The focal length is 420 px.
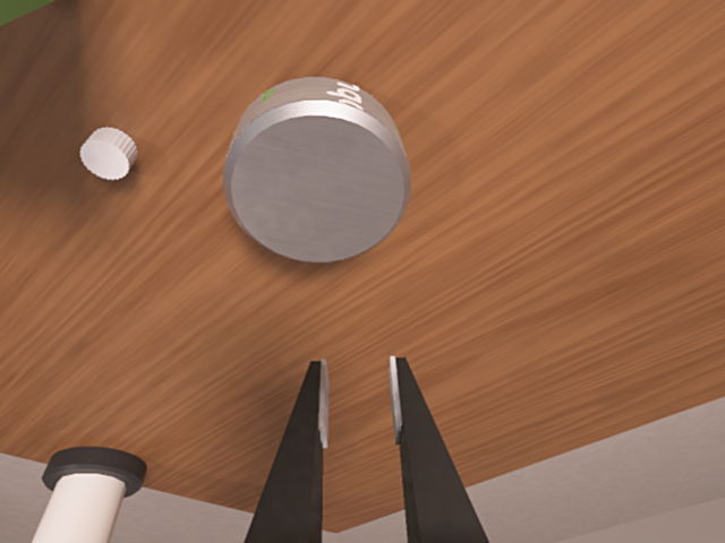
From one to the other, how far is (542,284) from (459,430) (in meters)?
0.219

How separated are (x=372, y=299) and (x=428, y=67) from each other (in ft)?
0.500

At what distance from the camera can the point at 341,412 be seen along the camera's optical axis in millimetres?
393

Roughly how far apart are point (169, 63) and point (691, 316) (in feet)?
1.304

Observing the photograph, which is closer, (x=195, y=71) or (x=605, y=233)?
(x=195, y=71)

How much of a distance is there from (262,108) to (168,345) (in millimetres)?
209

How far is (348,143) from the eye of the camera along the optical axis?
17.0 centimetres

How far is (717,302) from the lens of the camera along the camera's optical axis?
32.2 centimetres

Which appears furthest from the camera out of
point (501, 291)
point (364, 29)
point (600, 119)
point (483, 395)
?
point (483, 395)

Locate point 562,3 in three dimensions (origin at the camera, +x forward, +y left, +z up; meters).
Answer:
(0.173, -0.083, 0.111)

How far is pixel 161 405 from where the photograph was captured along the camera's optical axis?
36.0 centimetres

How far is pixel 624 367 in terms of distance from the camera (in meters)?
0.377

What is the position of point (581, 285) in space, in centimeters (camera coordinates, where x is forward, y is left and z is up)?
(29.6, -15.6, -1.0)

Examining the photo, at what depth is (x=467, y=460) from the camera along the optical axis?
49.8 cm

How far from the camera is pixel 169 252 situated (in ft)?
0.808

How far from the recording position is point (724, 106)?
0.210m

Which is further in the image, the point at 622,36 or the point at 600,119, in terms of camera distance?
the point at 600,119

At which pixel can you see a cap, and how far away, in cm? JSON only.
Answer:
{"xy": [109, 153], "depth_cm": 18.8}

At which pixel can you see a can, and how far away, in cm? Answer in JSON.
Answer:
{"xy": [317, 171], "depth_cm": 17.8}
